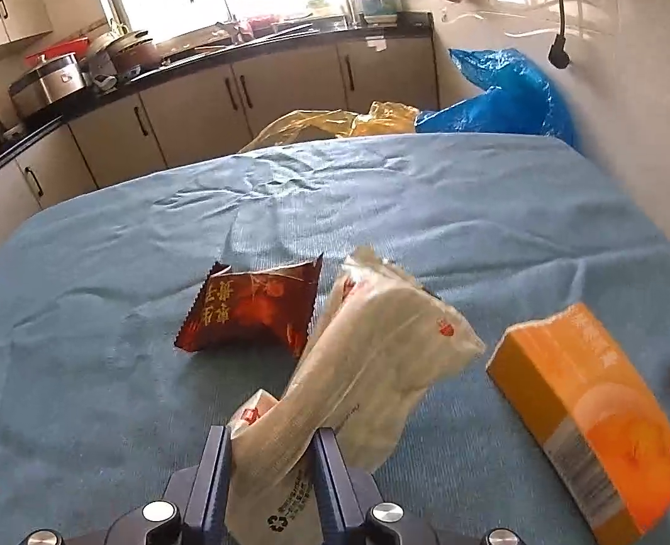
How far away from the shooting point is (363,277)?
5.31 inches

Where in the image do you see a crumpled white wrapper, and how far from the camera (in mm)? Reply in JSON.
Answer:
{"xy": [362, 376], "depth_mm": 120}

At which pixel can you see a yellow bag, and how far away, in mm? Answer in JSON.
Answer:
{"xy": [337, 124], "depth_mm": 778}

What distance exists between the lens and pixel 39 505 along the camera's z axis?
4.64 inches

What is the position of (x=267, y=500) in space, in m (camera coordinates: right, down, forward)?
(-0.019, 0.070, 0.104)

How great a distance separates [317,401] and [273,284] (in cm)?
7.6

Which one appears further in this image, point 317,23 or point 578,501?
point 317,23

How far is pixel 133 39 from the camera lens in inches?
52.91

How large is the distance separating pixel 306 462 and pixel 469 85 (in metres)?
1.14

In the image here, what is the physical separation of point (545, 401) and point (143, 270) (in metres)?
0.27

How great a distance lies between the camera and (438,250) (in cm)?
23.9

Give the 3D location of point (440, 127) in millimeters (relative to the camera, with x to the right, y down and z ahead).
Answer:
(176, -238, 585)

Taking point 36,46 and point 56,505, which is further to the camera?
point 36,46

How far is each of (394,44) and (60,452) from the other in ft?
4.70

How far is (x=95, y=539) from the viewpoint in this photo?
0.06 m

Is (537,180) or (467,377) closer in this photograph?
(467,377)

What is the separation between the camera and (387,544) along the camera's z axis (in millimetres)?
65

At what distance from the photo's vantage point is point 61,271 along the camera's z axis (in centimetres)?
28.2

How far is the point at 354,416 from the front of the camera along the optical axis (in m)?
0.12
